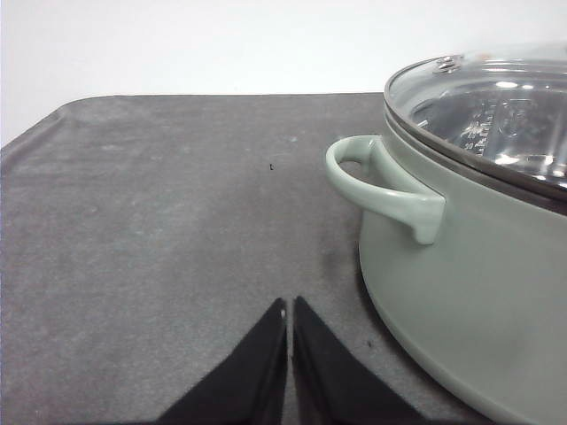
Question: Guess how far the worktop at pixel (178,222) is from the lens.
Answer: 38.1 cm

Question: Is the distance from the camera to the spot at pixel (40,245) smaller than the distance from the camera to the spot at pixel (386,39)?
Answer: Yep

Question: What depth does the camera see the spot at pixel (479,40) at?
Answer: 67.8 cm

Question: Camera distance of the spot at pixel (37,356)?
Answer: 25.6 cm

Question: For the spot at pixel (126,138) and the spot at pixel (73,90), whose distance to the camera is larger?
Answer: The spot at pixel (73,90)

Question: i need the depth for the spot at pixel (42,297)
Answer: 29.9 cm

